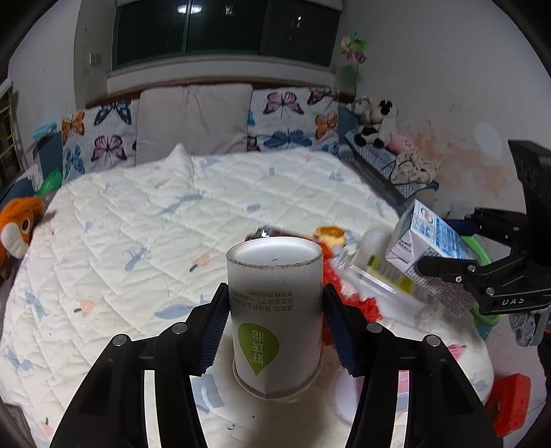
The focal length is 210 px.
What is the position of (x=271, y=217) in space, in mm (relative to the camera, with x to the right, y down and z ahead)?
(-5, -27, 333)

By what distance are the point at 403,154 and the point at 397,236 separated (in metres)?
1.118

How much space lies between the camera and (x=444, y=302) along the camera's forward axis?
0.450 ft

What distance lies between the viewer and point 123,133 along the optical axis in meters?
0.764

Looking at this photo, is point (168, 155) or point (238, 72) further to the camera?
point (238, 72)

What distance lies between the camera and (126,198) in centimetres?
32.6

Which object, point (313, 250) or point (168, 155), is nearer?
point (313, 250)

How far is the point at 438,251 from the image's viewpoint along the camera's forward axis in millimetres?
129

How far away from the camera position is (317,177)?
0.449 metres

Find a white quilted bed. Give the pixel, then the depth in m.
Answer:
(172, 221), 0.300 m

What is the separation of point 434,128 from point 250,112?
103.9cm

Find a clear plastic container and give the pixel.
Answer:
(379, 272)

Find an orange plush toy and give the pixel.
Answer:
(17, 227)

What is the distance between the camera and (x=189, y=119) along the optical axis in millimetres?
847

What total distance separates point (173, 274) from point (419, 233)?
0.263 meters

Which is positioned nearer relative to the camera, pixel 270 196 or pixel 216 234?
pixel 216 234

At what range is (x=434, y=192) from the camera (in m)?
0.905

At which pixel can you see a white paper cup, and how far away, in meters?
[276,317], 0.092 meters

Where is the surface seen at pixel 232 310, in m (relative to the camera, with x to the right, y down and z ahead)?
(-0.022, 0.039, 0.104)

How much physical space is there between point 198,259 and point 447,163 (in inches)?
49.48

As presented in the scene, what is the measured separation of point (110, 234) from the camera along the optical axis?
10.40 inches
